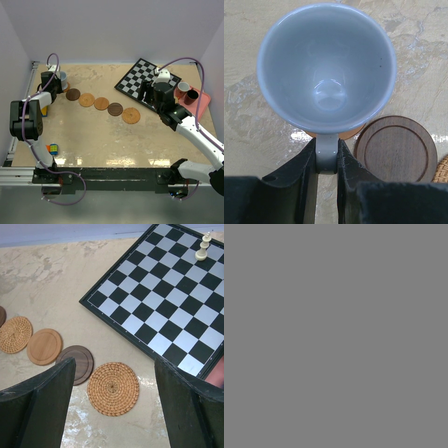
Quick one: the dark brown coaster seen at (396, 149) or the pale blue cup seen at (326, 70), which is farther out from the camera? The farther one is the dark brown coaster.
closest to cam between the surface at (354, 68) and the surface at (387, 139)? The nearer one is the surface at (354, 68).
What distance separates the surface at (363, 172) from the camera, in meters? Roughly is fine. It's about 0.08 m away.
